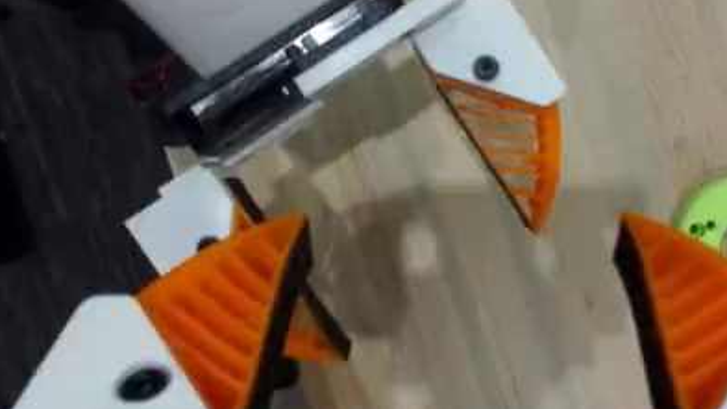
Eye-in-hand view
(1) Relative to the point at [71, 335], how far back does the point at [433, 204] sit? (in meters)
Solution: 0.310 meters
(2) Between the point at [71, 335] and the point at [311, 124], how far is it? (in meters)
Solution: 0.325 meters
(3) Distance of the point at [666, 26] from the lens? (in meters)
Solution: 0.410 meters
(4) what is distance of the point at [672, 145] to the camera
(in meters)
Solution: 0.417 meters
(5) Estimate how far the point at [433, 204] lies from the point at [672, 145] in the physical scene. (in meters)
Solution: 0.159 meters
